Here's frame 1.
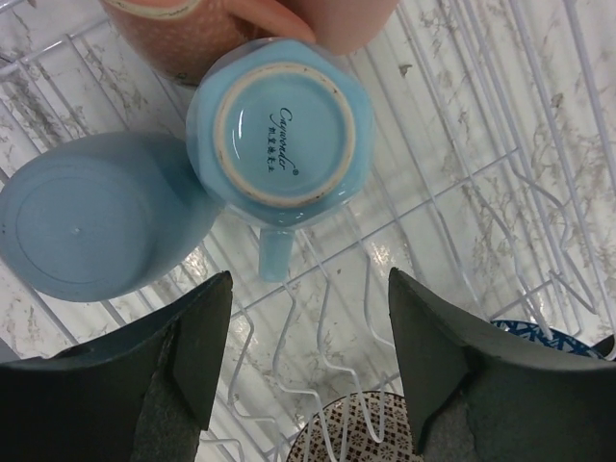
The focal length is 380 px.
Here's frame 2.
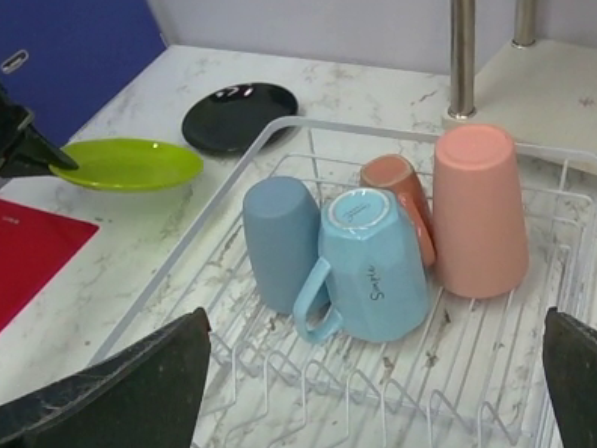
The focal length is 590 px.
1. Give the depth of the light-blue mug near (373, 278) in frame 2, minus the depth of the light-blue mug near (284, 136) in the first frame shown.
30.5 cm
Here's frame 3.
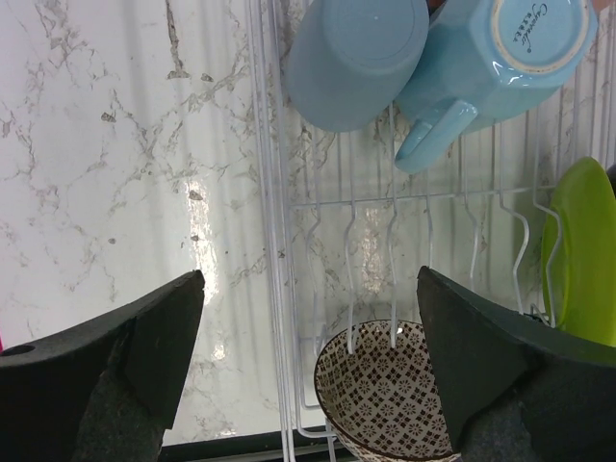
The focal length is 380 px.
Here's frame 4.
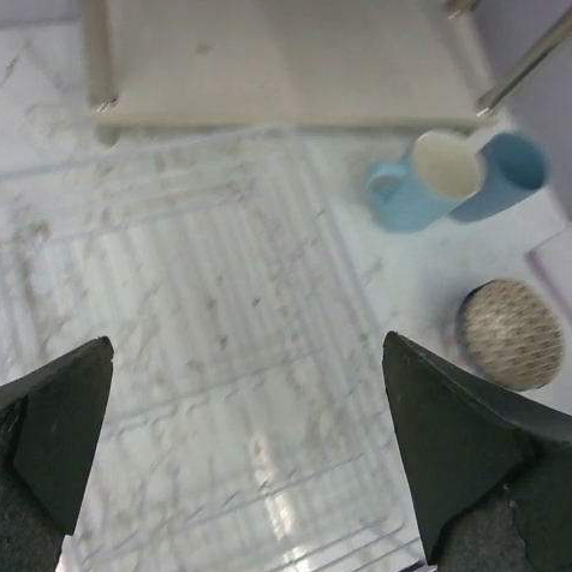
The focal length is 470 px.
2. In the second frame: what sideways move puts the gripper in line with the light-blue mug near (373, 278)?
left: 0.3 cm
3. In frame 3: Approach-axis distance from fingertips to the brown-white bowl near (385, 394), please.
~0.9 cm
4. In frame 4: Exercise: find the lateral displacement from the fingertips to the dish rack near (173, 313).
left: 7.9 cm
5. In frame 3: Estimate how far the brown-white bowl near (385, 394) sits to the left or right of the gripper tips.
right: 5.8 cm
